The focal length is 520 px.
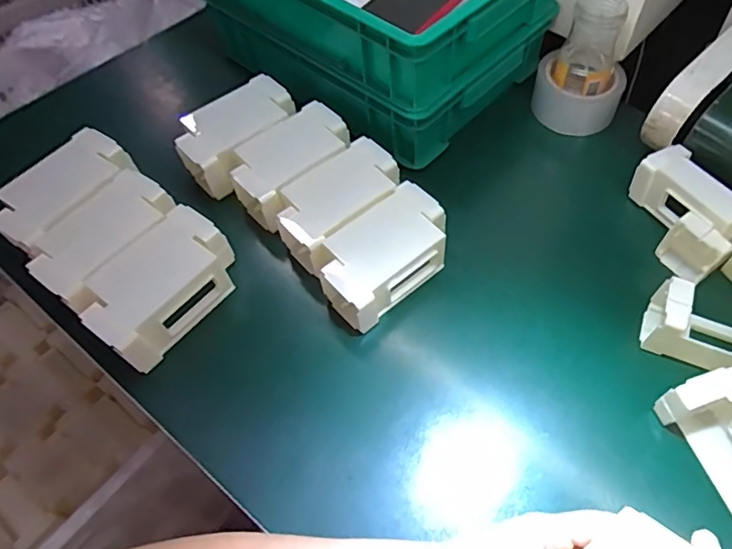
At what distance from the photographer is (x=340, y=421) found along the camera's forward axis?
0.43 m

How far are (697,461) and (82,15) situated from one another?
1017mm

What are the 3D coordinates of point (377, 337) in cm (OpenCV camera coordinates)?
(1.2, 5.7, 46.9)

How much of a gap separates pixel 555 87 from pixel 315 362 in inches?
15.42

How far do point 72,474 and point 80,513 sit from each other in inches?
10.88

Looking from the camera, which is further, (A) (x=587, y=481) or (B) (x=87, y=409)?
(B) (x=87, y=409)

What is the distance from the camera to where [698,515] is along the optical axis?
1.169 ft

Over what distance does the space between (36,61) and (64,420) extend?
1.673 feet

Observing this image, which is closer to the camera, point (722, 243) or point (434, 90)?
point (722, 243)

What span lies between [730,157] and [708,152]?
2.1cm

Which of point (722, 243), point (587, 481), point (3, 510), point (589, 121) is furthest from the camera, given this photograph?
point (3, 510)

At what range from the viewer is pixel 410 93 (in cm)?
49.0

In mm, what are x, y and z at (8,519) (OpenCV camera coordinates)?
(-461, 323, 734)

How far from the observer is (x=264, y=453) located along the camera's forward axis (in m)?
0.42

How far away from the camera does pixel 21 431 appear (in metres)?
0.78

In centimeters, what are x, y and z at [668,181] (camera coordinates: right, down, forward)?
(29.4, -9.1, 47.7)

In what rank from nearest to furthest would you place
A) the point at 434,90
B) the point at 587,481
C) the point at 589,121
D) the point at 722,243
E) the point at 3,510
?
the point at 587,481
the point at 722,243
the point at 434,90
the point at 589,121
the point at 3,510

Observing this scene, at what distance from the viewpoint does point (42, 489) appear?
75.3cm

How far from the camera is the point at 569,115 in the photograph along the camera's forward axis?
576 millimetres

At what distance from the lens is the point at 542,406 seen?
0.41 metres

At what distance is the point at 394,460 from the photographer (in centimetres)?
40.5

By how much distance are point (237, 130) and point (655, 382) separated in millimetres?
463

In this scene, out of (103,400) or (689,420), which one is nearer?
(689,420)
